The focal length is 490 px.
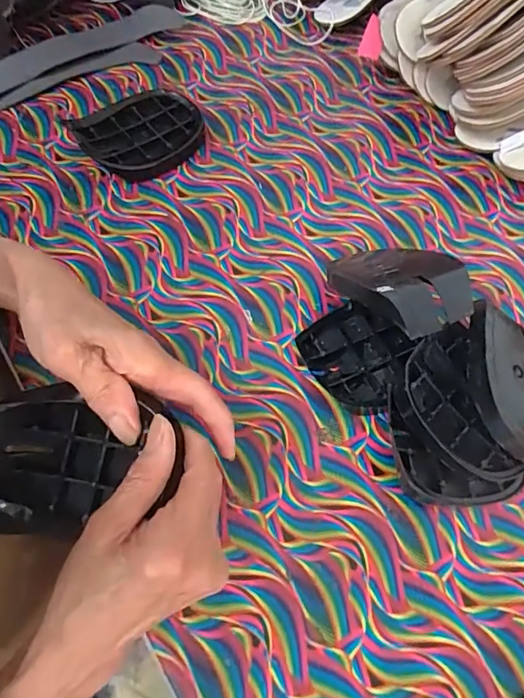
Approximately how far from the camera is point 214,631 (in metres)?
0.339

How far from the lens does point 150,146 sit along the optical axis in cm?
46.3

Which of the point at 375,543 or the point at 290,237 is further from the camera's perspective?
the point at 290,237

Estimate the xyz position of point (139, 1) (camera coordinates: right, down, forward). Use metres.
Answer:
(-0.146, -0.414, 0.545)

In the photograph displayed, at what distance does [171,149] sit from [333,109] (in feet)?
0.601

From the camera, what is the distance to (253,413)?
386 millimetres

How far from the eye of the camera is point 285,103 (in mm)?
504

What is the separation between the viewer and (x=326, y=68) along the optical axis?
1.713 ft

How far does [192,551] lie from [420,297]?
0.220 meters

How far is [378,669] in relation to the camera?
336mm

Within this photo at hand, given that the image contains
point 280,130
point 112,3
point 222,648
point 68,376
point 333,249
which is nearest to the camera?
point 68,376

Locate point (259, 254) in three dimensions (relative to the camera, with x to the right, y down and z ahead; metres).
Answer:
(-0.003, -0.087, 0.438)

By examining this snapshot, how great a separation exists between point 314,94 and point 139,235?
253 millimetres

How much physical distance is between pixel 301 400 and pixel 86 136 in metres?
0.325

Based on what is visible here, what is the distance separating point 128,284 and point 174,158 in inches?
5.35

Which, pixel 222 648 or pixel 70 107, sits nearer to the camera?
pixel 222 648

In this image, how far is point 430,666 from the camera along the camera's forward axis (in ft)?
1.111

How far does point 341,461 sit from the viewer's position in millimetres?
376

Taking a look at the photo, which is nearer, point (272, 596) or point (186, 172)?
point (272, 596)

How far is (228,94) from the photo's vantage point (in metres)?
0.506

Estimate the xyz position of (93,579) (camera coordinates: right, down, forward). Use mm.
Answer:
(-82, 111, 247)

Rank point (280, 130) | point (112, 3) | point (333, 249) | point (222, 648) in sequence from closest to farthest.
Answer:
point (222, 648) < point (333, 249) < point (280, 130) < point (112, 3)

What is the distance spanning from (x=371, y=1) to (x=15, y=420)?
572mm
